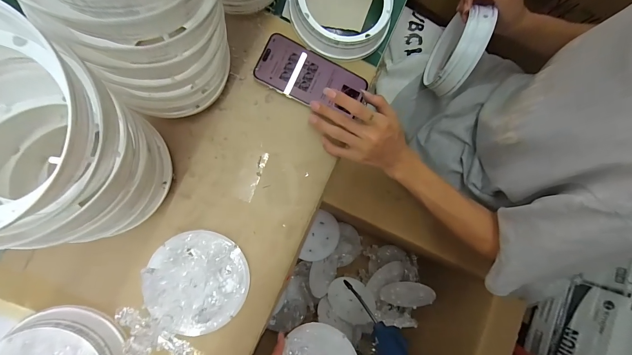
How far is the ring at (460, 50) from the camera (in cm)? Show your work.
Opposite edges: (490, 5), (437, 95)
Real span across the view ≈ 18.6 cm
Span in pixels = √((490 − 437)² + (95 − 5)²) = 104 px
Focal length ≈ 270 px
Distance = focal length × real span / span in pixels = 270 × 18.6 / 104 = 48.3 cm
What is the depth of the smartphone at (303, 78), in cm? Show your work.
Opposite edges: (263, 49), (364, 102)
Real span across the view ≈ 16.6 cm
Span in pixels = √((364 − 263)² + (102 − 49)²) = 114 px
Distance = focal length × real span / span in pixels = 270 × 16.6 / 114 = 39.3 cm
